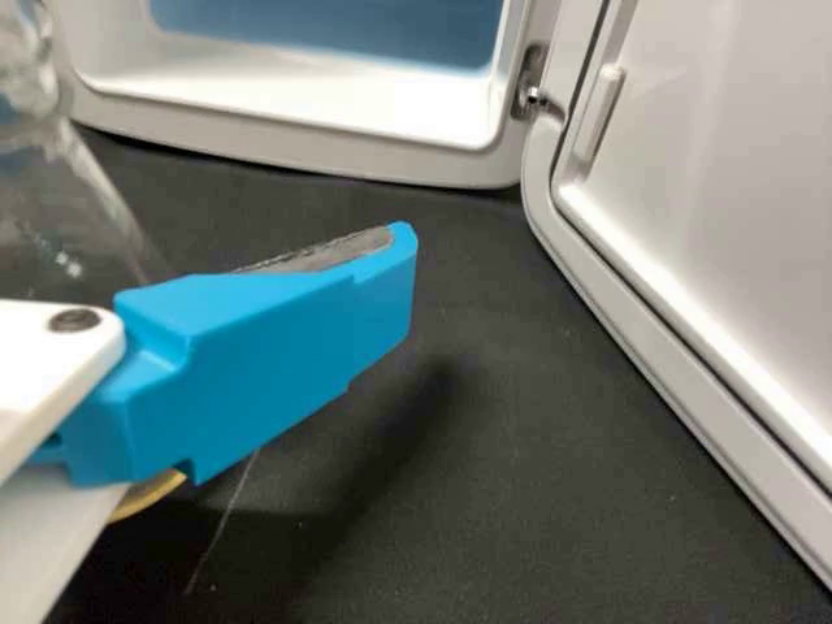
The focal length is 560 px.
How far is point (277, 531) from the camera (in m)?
0.161
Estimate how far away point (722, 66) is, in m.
0.169
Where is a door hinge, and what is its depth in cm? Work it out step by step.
Pixel: (533, 100)
Opposite edges: (538, 112), (542, 43)
Size in the image = √((542 - 538)² + (112 - 43)²) = 69 px
Real size ≈ 2.9 cm
Distance = focal length · real size / size in the image = 560 · 2.9 / 69 = 23.5 cm
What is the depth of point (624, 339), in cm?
22.1
